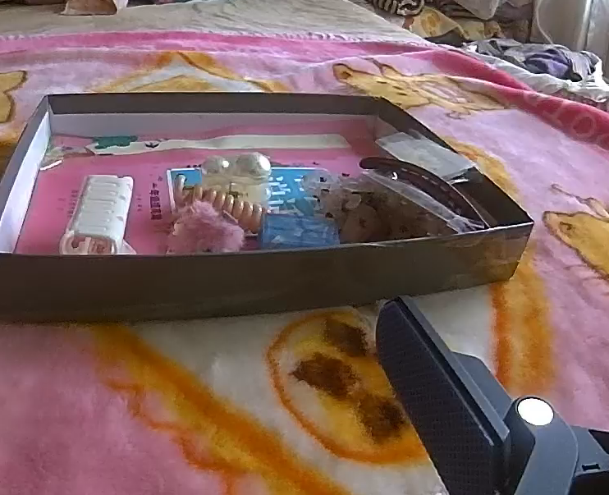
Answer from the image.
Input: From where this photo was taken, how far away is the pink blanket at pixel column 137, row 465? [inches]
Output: The pink blanket at pixel column 137, row 465 appears at a camera distance of 6.6 in.
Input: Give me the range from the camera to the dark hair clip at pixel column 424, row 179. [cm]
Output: The depth of the dark hair clip at pixel column 424, row 179 is 30.3 cm.
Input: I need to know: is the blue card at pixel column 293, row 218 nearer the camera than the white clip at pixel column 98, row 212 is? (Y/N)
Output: N
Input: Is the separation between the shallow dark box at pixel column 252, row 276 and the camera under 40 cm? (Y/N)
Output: Y
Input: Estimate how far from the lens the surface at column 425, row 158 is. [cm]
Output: The surface at column 425, row 158 is at a depth of 35.0 cm.
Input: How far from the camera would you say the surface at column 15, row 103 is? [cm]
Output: From the lens, the surface at column 15, row 103 is about 42.4 cm away.
